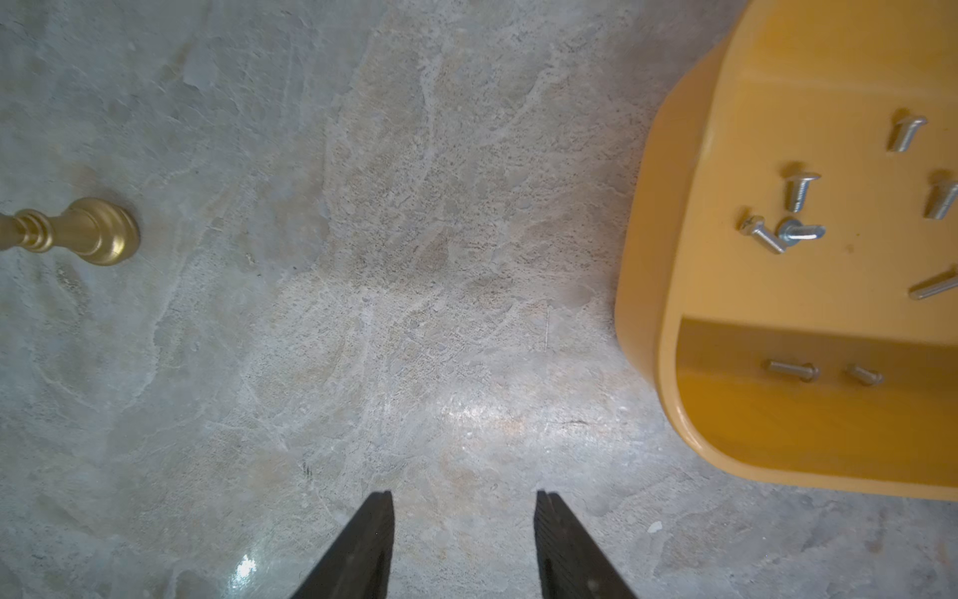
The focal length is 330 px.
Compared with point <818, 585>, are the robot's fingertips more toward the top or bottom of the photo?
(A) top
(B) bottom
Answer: A
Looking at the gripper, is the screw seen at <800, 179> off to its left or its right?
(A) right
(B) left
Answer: A
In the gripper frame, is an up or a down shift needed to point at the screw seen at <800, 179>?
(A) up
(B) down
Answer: A
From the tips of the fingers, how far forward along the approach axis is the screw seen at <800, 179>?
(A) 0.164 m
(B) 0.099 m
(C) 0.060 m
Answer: B
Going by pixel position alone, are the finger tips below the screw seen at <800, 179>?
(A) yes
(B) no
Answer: A
